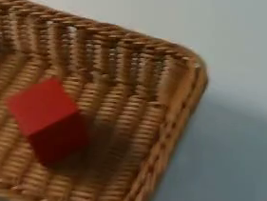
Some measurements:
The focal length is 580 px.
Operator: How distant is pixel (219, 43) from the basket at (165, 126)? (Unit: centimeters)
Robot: They're about 17.6cm apart.
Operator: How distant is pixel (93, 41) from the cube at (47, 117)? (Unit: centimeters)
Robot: They're about 9.6cm apart.
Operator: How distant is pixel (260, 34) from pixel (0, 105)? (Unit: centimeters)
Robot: They're about 28.7cm apart.
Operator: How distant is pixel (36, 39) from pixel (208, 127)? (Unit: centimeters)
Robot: They're about 19.8cm apart.
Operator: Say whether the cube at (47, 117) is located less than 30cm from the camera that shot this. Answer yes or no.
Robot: no
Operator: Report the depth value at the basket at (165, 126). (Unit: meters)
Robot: Roughly 0.490m.
